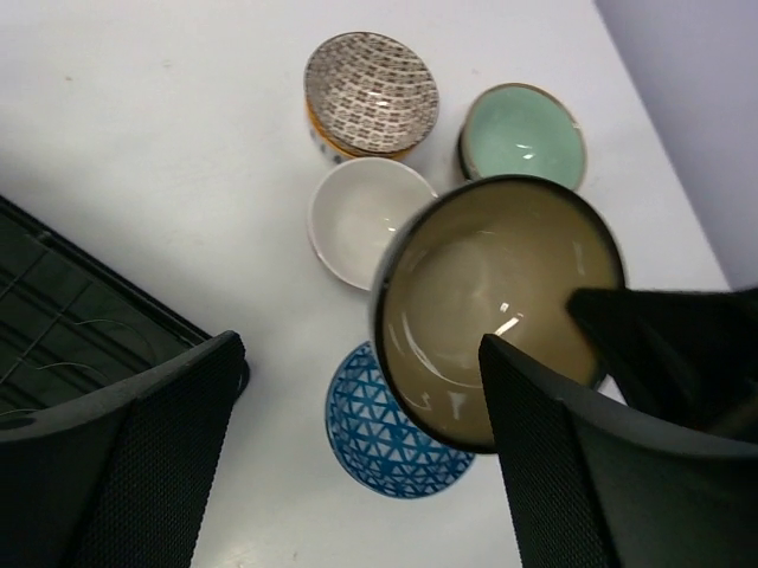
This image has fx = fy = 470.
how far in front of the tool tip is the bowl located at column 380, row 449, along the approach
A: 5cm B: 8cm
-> A
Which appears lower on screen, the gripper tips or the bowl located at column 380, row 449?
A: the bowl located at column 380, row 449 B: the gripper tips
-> A
